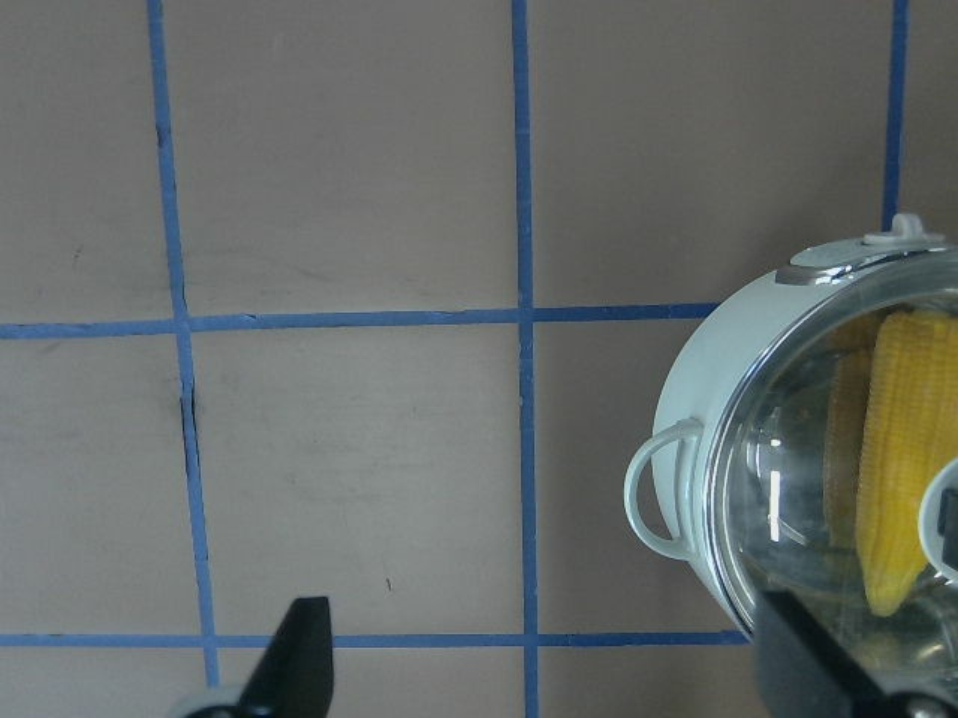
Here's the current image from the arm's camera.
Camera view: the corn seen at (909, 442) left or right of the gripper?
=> right
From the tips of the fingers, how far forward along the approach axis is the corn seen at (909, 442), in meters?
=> 0.221
